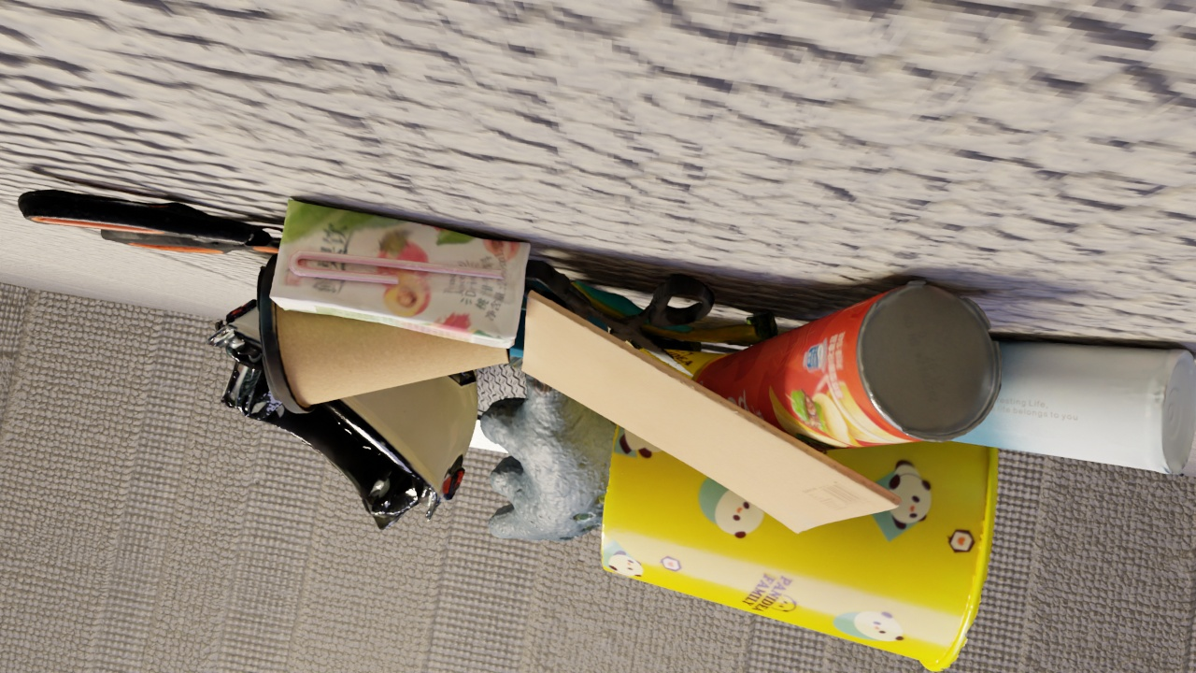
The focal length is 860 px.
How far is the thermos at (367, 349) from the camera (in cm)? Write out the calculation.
Edges: (262, 268), (505, 362)
Physical size across the view ≈ 15.0 cm
Size in the image = √((505 − 262)² + (362 − 268)²) = 261 px
Distance from the camera = focal length × physical size ÷ size in the image = 860 × 15.0 ÷ 261 = 49.4 cm
